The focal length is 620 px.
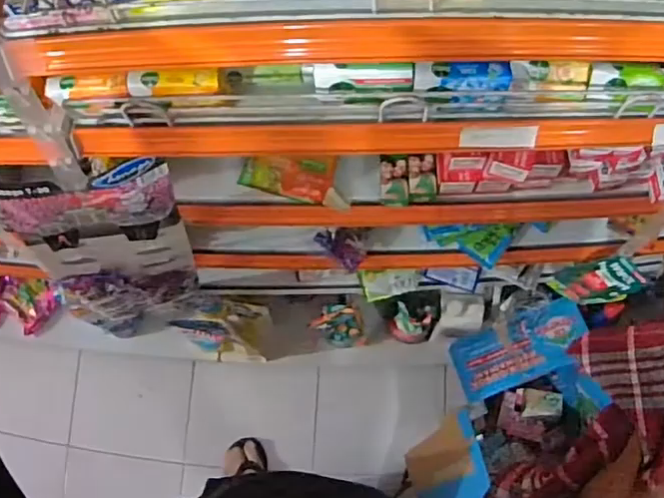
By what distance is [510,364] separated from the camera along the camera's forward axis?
1.08 meters

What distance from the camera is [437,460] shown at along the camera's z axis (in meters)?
1.06

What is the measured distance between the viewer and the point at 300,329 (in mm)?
1362

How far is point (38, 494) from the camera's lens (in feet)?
4.33
